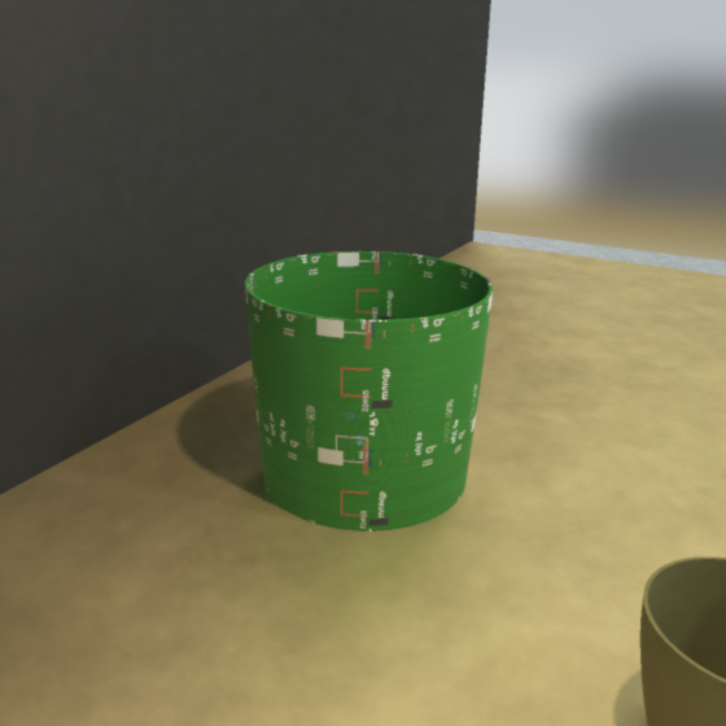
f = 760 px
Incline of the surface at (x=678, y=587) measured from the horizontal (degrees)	84
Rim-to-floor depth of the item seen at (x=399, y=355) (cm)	16.8
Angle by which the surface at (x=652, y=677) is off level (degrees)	81
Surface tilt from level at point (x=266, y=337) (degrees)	88
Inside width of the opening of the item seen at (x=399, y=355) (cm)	18.7
